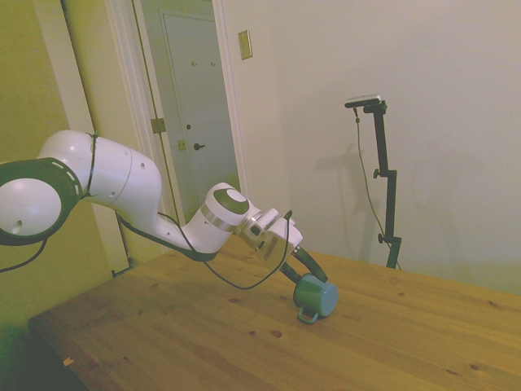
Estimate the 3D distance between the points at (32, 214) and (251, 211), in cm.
47.3
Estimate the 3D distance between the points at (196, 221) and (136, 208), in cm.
17.8
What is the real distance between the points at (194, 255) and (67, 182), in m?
0.34
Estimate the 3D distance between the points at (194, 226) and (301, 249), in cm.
24.8
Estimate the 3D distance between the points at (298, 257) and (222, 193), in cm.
22.3
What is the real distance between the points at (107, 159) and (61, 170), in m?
0.08
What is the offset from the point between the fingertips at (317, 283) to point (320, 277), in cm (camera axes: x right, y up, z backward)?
-0.2, 2.6, 4.2
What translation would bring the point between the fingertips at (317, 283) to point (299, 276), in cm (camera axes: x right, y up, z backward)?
-3.7, 0.6, -4.3
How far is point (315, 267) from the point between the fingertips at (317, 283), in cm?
6.1
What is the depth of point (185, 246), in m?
0.70
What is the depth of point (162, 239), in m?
0.65
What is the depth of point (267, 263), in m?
0.84
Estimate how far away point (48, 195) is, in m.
0.40
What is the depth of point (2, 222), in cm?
36.6
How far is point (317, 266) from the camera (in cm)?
72.8
